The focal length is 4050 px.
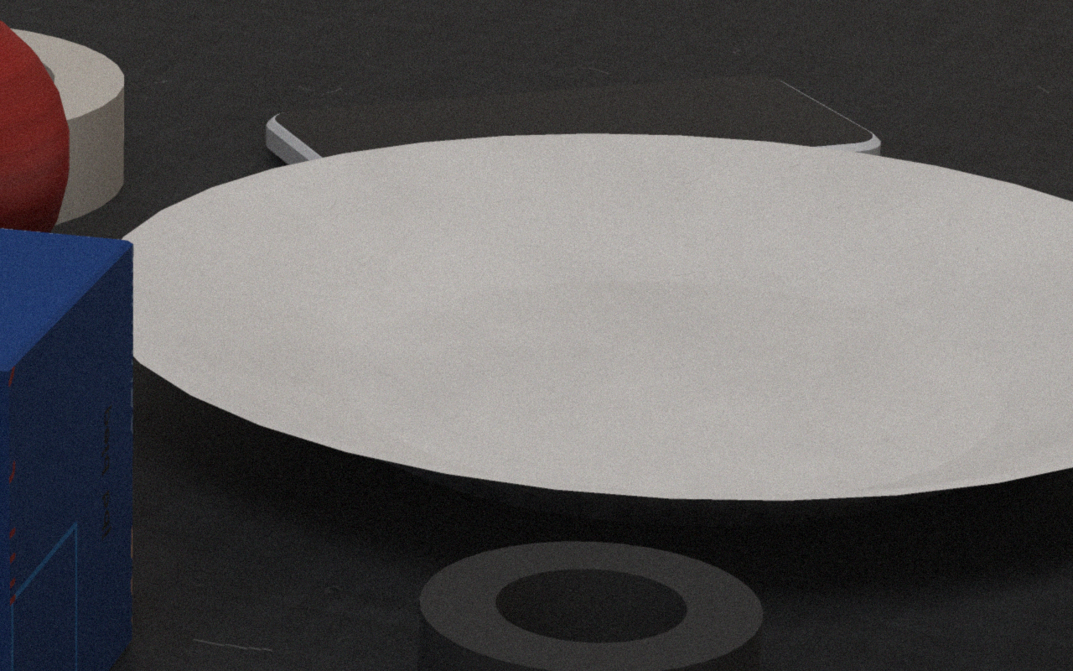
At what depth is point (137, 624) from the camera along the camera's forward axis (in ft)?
2.32

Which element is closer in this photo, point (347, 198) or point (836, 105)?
point (347, 198)

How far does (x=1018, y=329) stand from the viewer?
0.85 metres

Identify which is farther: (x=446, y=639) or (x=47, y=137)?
(x=47, y=137)

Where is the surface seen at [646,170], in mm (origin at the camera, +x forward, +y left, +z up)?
(919, -25, 37)

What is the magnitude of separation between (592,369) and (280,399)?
0.249 ft

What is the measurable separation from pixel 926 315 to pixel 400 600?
0.621 ft

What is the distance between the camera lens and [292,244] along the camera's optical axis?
870 millimetres

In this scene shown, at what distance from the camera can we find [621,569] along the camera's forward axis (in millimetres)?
689

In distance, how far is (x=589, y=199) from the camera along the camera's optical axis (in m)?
0.91

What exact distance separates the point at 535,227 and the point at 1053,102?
211 millimetres

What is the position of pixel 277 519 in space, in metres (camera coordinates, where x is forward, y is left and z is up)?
(0.757, 0.048, -0.034)

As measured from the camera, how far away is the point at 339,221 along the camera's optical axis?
2.901 ft

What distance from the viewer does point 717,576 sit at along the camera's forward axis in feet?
2.25

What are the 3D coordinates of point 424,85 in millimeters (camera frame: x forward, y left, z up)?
(1052, 29, 65)

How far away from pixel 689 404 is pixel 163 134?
23.2cm

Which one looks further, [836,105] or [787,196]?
[836,105]

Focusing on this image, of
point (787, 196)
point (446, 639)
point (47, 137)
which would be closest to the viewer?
point (446, 639)

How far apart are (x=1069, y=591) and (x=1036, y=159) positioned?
0.29 m

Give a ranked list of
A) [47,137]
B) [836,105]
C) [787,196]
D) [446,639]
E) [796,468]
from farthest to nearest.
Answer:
[836,105]
[787,196]
[47,137]
[796,468]
[446,639]

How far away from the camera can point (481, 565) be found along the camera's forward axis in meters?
0.69

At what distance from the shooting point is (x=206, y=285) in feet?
2.75

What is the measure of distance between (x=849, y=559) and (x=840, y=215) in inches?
6.70
